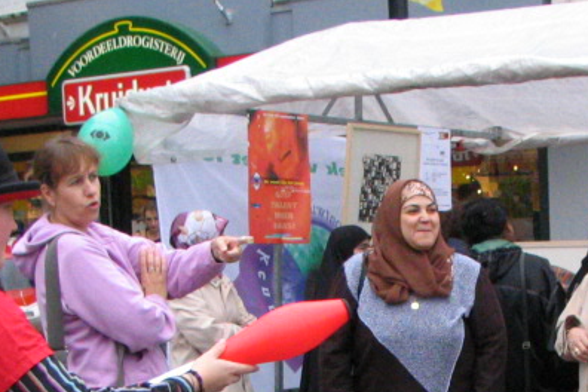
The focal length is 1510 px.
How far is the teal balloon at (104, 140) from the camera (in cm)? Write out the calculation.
Endpoints: (94, 114), (124, 168)
True size ≈ 31.0 cm
Apparent size = √((124 - 94)² + (168 - 114)²) = 62 px
Depth = focal length · true size / apparent size = 1510 · 31.0 / 62 = 755.0 cm
